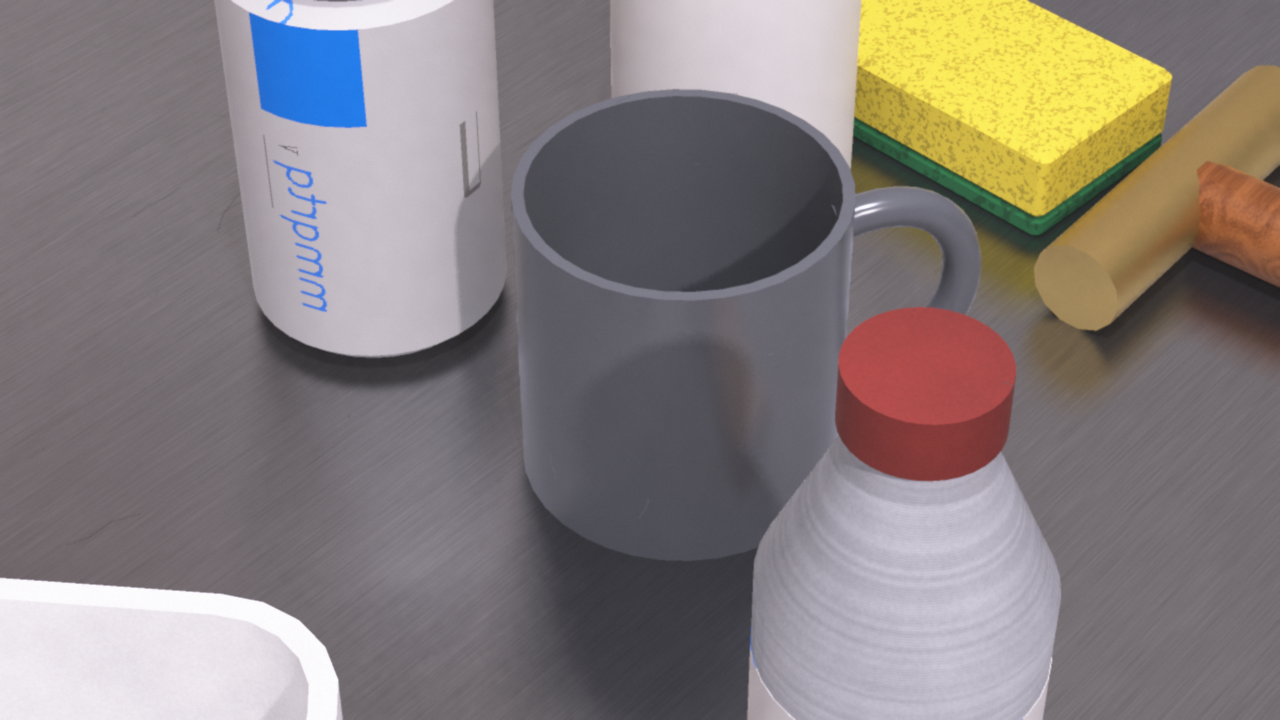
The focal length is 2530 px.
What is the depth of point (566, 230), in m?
0.646
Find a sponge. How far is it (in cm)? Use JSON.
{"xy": [1005, 103], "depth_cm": 72.9}
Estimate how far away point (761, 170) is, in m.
0.643
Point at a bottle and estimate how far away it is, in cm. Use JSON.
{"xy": [908, 544], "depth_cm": 43.3}
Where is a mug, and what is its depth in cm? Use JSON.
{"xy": [700, 372], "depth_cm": 59.1}
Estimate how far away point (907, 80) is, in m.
0.737
